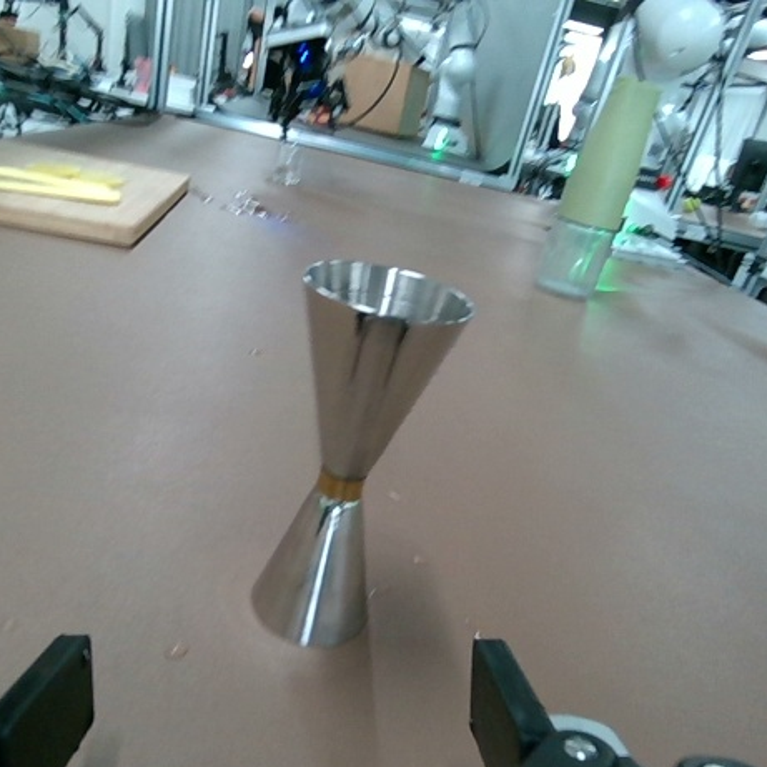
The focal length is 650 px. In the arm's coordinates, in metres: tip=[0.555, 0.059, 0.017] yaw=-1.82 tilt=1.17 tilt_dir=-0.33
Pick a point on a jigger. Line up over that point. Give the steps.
Jigger: at (383, 323)
Where the gripper would land: (268, 722)
Offset right in the picture ≈ 0.010 m
Offset up in the picture ≈ 0.034 m
Picture right, in the arm's axes = (cos(yaw), sin(yaw)) = (cos(-1.82), sin(-1.82)) = (-0.247, -0.969)
Picture up, in the arm's axes = (-sin(yaw), cos(yaw)) = (0.969, -0.247)
Move = offset right × picture right + offset up × picture up = 0.010 × (-0.247, -0.969) + 0.034 × (0.969, -0.247) = (0.030, -0.018) m
New position = tip + move = (0.555, 0.059) + (0.030, -0.018) = (0.585, 0.041) m
Distance to move = √(0.030² + (-0.018)²) = 0.035 m
Already lined up (within 0.02 m)? 0.035 ≥ 0.02, so no
